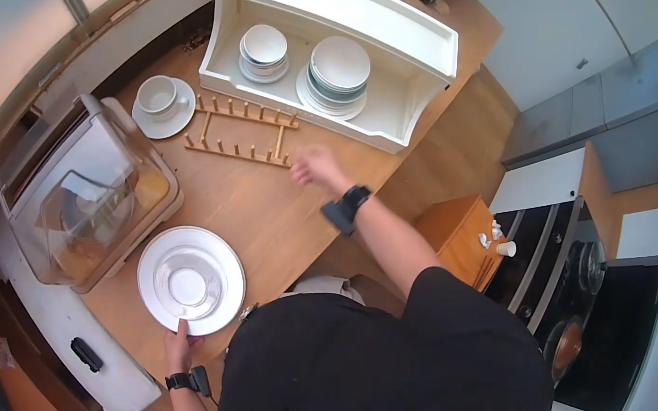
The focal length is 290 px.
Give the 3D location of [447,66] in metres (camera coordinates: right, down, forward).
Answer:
(0.277, -0.309, 0.568)

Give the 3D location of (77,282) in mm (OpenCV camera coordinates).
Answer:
(-512, 169, 418)

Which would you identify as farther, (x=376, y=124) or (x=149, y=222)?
(x=376, y=124)

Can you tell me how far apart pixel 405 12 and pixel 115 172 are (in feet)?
2.20

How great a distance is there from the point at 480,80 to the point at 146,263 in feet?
7.91

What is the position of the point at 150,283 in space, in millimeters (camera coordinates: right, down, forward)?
(-400, 183, 552)

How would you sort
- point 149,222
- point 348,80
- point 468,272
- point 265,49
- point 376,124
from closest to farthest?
1. point 149,222
2. point 265,49
3. point 348,80
4. point 376,124
5. point 468,272

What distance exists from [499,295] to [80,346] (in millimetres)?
1679

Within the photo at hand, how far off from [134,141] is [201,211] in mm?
246

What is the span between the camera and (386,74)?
77.0 centimetres

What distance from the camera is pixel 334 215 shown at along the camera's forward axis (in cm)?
52.2

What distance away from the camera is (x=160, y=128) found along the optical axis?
607 millimetres

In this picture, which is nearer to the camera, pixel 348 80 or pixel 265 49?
pixel 265 49

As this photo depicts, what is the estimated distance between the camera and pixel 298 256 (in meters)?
0.69

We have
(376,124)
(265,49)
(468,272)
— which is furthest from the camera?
(468,272)

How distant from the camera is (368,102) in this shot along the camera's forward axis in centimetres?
76.9

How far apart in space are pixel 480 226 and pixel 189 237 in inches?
48.17

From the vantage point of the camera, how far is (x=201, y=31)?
66.3cm

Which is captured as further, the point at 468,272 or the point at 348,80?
the point at 468,272

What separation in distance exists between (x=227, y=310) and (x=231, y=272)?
0.299ft

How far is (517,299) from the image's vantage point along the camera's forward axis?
3.337 ft

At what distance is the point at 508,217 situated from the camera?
1469 mm

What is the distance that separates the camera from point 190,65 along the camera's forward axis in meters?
0.66
